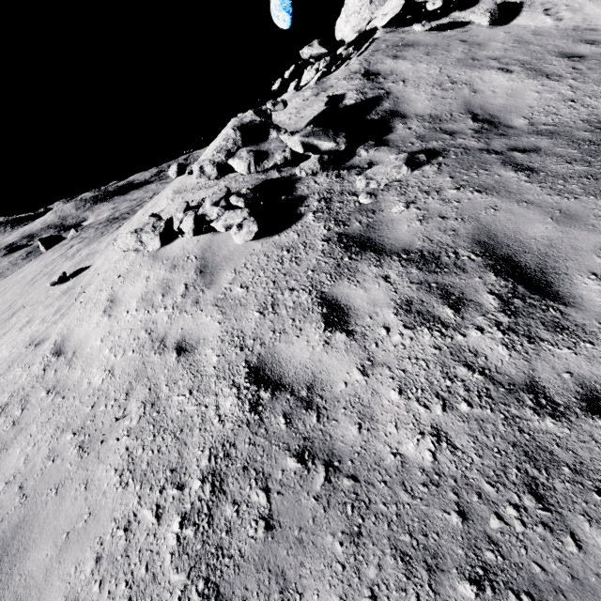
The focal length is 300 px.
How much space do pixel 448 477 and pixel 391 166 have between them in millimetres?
4456

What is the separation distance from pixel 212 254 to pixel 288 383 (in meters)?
2.86

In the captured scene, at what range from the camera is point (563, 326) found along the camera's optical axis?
262cm

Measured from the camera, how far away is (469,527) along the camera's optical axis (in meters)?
1.96

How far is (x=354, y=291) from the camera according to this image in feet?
11.8

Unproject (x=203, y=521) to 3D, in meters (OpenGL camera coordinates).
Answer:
(-0.77, -1.76, -2.39)

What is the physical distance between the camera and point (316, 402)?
2.85 meters

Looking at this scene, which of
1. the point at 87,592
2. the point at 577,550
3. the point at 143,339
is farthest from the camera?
the point at 143,339

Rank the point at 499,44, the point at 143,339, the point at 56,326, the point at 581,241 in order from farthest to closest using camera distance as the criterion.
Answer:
the point at 499,44, the point at 56,326, the point at 143,339, the point at 581,241

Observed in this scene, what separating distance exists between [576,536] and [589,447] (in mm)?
586

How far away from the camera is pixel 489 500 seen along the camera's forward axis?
203 centimetres

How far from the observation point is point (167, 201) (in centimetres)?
724

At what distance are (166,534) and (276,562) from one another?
970mm

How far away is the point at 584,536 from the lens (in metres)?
1.80

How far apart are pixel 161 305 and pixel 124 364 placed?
100 centimetres

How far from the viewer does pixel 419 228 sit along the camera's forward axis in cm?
395

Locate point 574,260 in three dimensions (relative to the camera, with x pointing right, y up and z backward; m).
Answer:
(2.73, 0.40, -3.00)

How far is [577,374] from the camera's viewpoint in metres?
2.36

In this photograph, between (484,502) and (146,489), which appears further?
(146,489)

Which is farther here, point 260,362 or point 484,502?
point 260,362

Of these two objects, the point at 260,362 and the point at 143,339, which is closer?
the point at 260,362

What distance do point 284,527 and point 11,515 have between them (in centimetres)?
297

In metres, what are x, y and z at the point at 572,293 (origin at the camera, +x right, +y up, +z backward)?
(2.52, 0.07, -2.79)
